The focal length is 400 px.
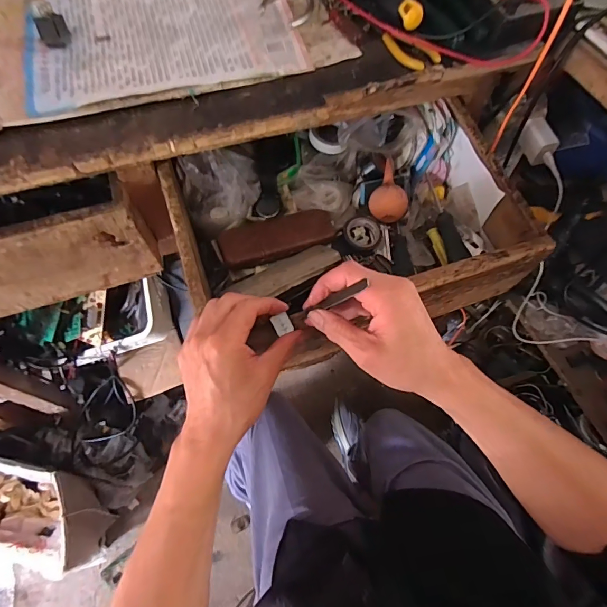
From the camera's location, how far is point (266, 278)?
472mm

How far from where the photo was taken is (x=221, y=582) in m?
0.91

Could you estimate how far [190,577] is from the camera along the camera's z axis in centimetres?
30.9

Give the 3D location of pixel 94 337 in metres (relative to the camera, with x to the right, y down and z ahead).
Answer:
(-0.426, 0.072, 0.841)

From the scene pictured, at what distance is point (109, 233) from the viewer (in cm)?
46.0

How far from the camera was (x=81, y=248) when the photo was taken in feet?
1.53

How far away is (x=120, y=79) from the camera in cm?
40.8

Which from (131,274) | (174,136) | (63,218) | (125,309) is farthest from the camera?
(125,309)

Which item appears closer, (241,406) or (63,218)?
(241,406)

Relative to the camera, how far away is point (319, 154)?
574 mm

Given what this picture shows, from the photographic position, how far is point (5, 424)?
37.55 inches

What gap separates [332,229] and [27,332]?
71.6cm

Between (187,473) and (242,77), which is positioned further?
(242,77)

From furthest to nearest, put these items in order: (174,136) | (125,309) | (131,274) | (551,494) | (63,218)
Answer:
(125,309), (131,274), (63,218), (174,136), (551,494)

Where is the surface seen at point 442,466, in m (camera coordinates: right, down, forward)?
(0.192, 0.225, 0.540)

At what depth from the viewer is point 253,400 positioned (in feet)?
1.13

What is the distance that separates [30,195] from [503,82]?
626 millimetres

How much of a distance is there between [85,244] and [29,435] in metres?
0.74

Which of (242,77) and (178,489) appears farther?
(242,77)

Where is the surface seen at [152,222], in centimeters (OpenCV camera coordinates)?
(-20.3, -10.9, 55.5)

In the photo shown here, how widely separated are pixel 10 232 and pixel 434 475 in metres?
0.58

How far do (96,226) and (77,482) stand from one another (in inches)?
27.99

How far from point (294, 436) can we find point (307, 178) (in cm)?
36.3
